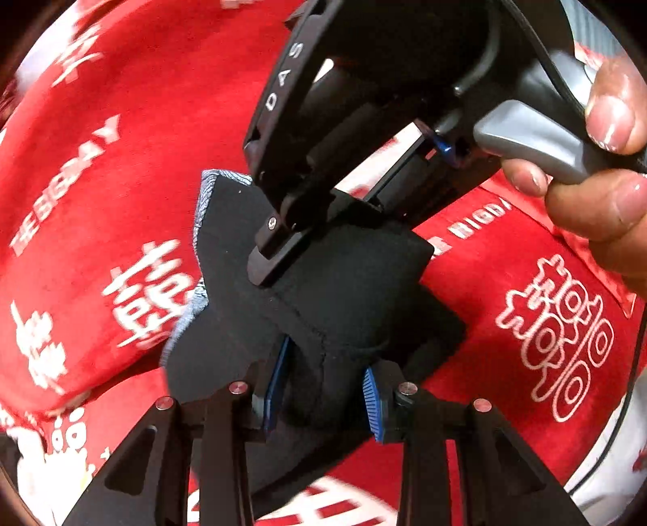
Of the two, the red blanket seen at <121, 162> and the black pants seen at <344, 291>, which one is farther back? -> I think the red blanket.
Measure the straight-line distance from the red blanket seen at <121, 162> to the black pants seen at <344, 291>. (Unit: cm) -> About 31.3 centimeters apart.
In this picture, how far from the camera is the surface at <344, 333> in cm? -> Roughly 9.9 centimeters from the viewpoint.
